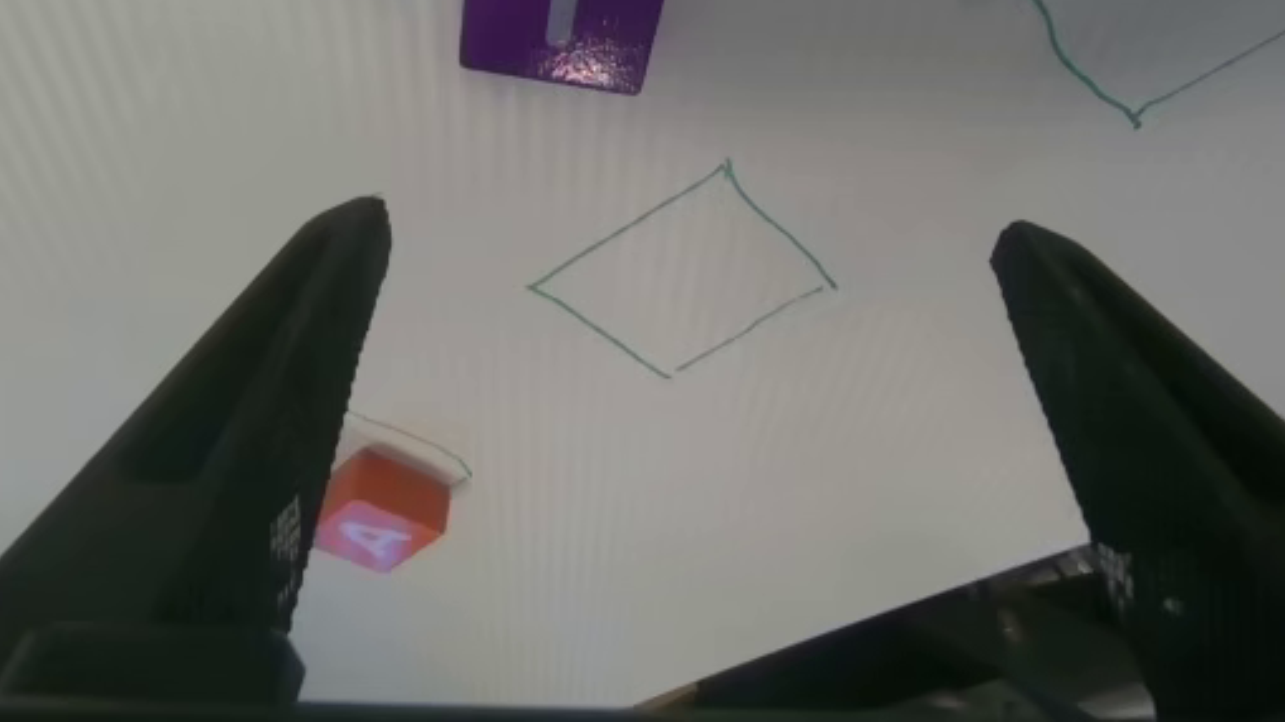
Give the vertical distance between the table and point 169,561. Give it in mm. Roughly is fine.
It's 99 mm up.

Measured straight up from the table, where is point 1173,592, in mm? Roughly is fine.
Its height is 97 mm.

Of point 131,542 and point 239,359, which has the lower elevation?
Point 239,359 is lower.

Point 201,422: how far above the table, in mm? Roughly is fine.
It's 81 mm up.

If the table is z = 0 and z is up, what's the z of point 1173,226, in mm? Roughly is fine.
Its height is 0 mm.

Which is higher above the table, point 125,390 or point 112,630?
Point 112,630 is higher.

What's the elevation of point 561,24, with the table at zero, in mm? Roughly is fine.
Its height is 16 mm.

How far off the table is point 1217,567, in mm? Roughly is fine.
It's 99 mm up.

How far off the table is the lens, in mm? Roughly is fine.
The camera is at 135 mm.

